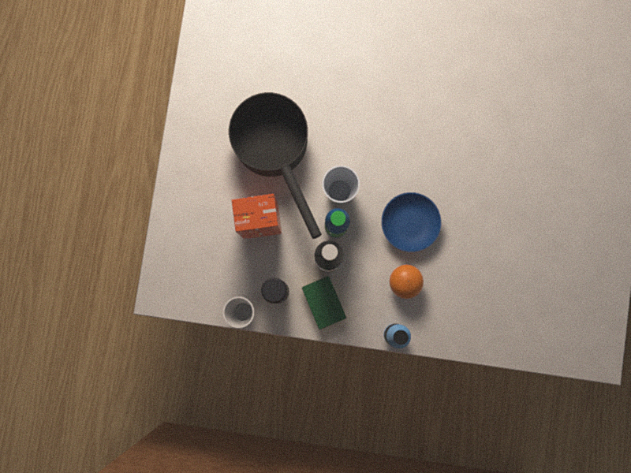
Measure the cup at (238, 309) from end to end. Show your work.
Real size ≈ 6.6 cm
Edges: (238, 296), (238, 327)
Size in the image = 327 − 296 = 31 px
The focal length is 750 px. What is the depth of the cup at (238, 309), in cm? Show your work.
Distance from the camera = focal length × real size / size in the image = 750 × 6.6 / 31 = 159.7 cm
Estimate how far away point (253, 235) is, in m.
1.622
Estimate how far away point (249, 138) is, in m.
1.691
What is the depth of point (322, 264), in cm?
151.6
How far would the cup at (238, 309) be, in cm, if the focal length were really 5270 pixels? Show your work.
Distance from the camera = focal length × real size / size in the image = 5270 × 6.6 / 31 = 1122.0 cm
